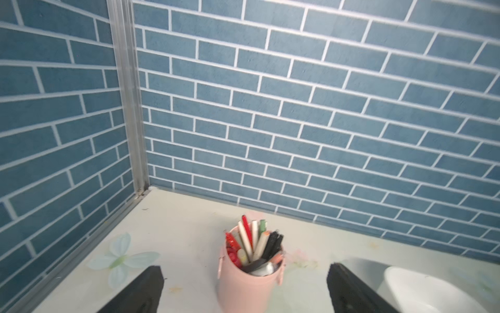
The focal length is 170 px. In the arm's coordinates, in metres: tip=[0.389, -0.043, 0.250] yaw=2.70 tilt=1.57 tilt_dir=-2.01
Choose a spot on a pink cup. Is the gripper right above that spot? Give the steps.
Pink cup: pixel (243, 287)
Where the gripper would land: below the image
Gap right in the image ≈ 0.031 m
Gap up in the image ≈ 0.087 m
Image right, in the arm's axes = (cos(yaw), sin(yaw)) = (cos(2.70), sin(2.70)) = (-0.904, 0.427)
Image up, in the arm's axes = (-sin(yaw), cos(yaw)) = (-0.427, -0.904)
Move = gap right * image right + gap up * image up = 0.031 * (-0.904, 0.427) + 0.087 * (-0.427, -0.904) = (-0.065, -0.065) m
Target = tip + move = (0.389, -0.043) + (-0.065, -0.065) = (0.324, -0.108) m
Distance to move = sqrt((-0.065)^2 + (-0.065)^2) = 0.092 m
Lined up (within 0.02 m)? 0.092 >= 0.02, so no
